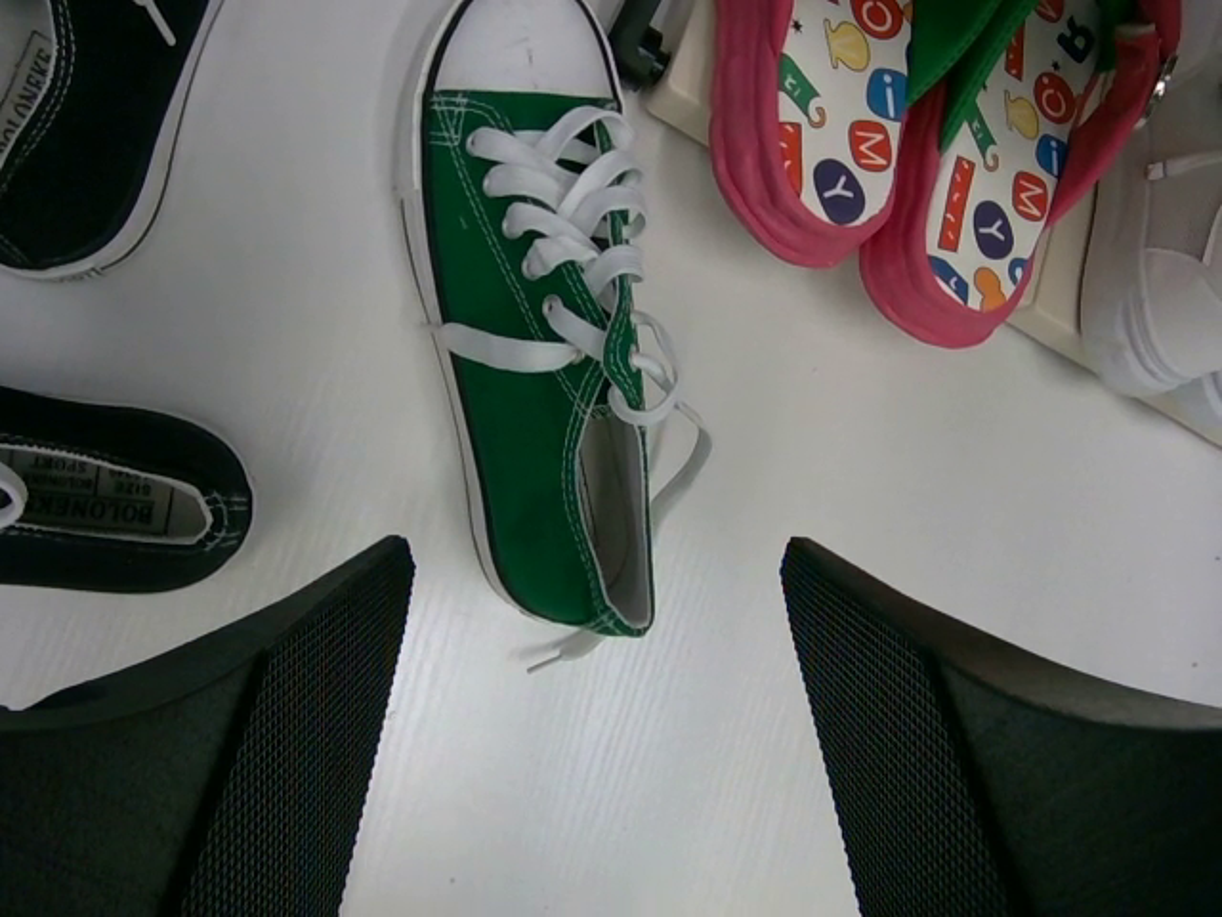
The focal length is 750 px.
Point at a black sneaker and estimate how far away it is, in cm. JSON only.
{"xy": [121, 497], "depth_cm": 25.6}
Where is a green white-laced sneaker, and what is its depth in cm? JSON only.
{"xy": [520, 180], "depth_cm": 26.3}
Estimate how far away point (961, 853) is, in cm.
7.7
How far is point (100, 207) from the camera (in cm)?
23.9
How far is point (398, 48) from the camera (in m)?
0.304
